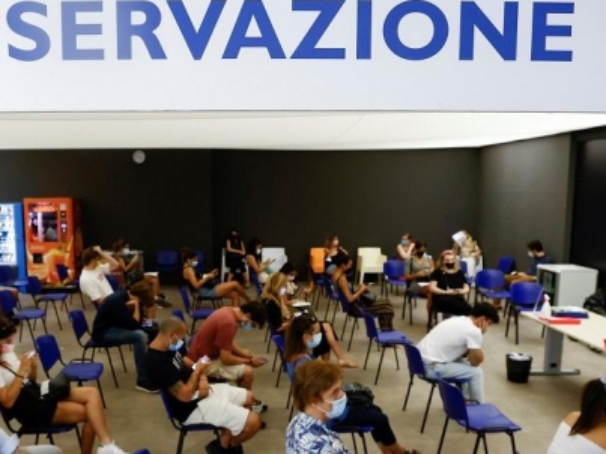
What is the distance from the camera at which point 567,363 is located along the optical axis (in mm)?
7069

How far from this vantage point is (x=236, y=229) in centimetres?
1192

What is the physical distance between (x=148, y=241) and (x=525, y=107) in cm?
1051

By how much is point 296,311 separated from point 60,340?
381cm

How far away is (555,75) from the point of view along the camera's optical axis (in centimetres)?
155

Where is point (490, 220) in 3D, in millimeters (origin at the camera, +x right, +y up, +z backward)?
(4037, 143, -12206)

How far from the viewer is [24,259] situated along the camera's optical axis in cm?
1007

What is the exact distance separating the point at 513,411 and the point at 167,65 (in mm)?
5311

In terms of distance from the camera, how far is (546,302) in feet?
20.4

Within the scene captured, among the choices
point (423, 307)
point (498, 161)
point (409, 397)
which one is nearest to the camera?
point (409, 397)

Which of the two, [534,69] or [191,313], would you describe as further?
[191,313]

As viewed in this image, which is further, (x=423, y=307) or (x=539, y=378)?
(x=423, y=307)

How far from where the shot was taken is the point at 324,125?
20.8 ft

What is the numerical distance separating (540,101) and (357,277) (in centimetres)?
1044

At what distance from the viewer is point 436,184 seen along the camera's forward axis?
12.6m

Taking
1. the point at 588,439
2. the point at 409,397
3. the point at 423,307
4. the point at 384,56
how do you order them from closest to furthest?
the point at 384,56, the point at 588,439, the point at 409,397, the point at 423,307

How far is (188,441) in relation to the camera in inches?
180

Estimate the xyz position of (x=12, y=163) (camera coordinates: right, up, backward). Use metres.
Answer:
(-6.32, 1.39, -10.38)

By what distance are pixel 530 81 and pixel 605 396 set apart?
78.3 inches

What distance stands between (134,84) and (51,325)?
7.89 metres

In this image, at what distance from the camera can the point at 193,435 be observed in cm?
470

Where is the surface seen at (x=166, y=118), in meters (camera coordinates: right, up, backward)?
(-1.37, 1.08, -4.96)

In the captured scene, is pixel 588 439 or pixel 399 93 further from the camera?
pixel 588 439
